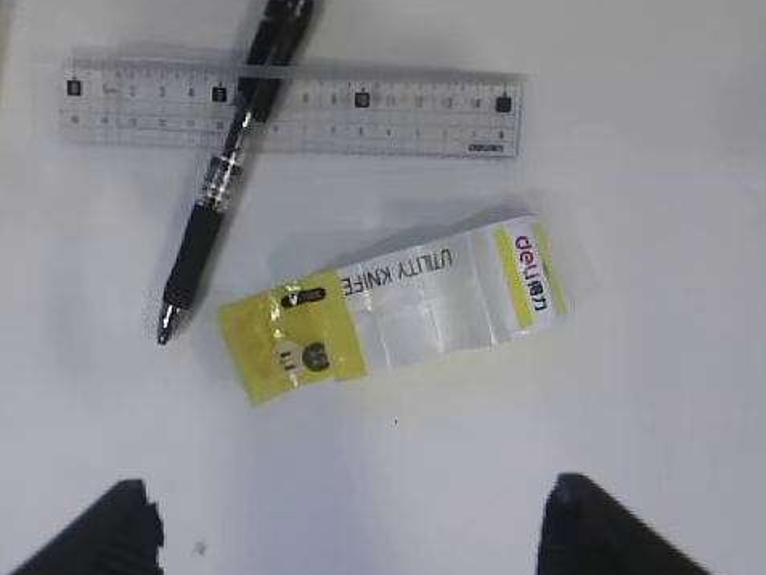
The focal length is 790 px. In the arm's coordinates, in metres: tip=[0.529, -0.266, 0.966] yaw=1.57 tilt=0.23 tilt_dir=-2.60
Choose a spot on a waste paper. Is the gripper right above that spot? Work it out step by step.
Waste paper: at (387, 307)
Spot straight below the gripper: (387, 309)
Error right in the picture ≈ 0.000 m
Error up in the picture ≈ 0.001 m
Picture right, in the arm's axes = (cos(yaw), sin(yaw)) = (cos(1.57), sin(1.57)) = (0.001, 1.000)
Picture up, in the arm's axes = (-sin(yaw), cos(yaw)) = (-1.000, 0.001)
Move = error right × picture right + error up × picture up = 0.000 × (0.001, 1.000) + 0.001 × (-1.000, 0.001) = (-0.001, 0.000) m
New position = tip + move = (0.529, -0.266) + (-0.001, 0.000) = (0.528, -0.266) m
Length of the move = √((-0.001)² + 0.000²) = 0.001 m
Lined up (within 0.02 m)? 0.001 < 0.02, so yes
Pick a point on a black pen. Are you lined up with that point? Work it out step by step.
Black pen: at (233, 158)
Spot straight below the gripper: (387, 309)
Error right in the picture ≈ -0.057 m
Error up in the picture ≈ 0.050 m
Picture right, in the arm's axes = (cos(yaw), sin(yaw)) = (cos(1.57), sin(1.57)) = (0.001, 1.000)
Picture up, in the arm's axes = (-sin(yaw), cos(yaw)) = (-1.000, 0.001)
Move = error right × picture right + error up × picture up = -0.057 × (0.001, 1.000) + 0.050 × (-1.000, 0.001) = (-0.050, -0.057) m
New position = tip + move = (0.529, -0.266) + (-0.050, -0.057) = (0.479, -0.323) m
Length of the move = √((-0.050)² + (-0.057)²) = 0.076 m
Lined up (within 0.02 m)? 0.076 ≥ 0.02, so no
